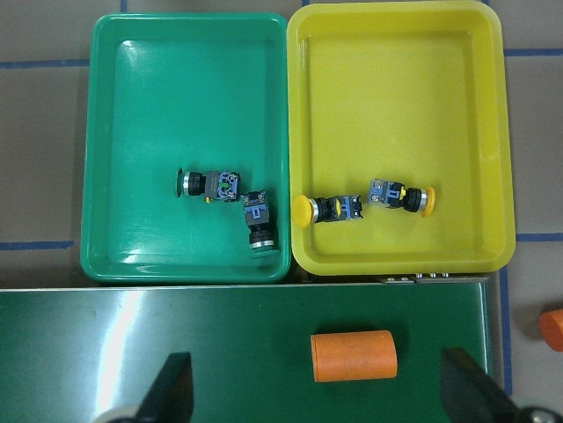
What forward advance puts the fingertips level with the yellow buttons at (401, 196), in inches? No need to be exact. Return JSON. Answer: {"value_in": 13}
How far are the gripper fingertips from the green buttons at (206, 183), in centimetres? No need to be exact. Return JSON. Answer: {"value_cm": 36}
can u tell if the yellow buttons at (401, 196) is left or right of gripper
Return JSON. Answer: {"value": "right"}
